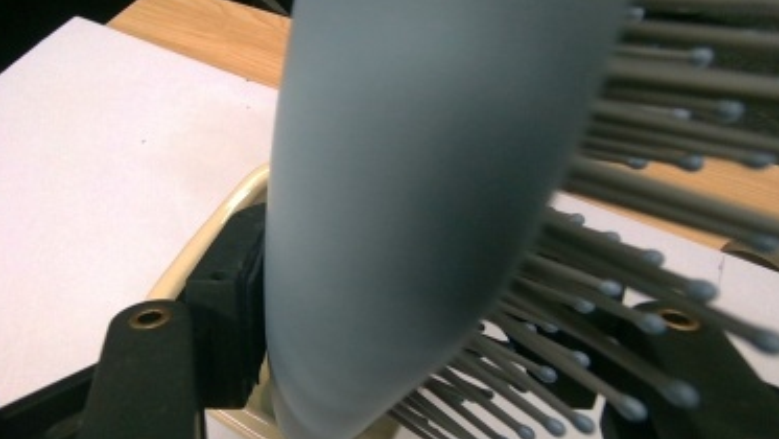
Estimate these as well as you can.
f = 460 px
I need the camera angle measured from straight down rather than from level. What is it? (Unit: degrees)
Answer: approximately 33 degrees
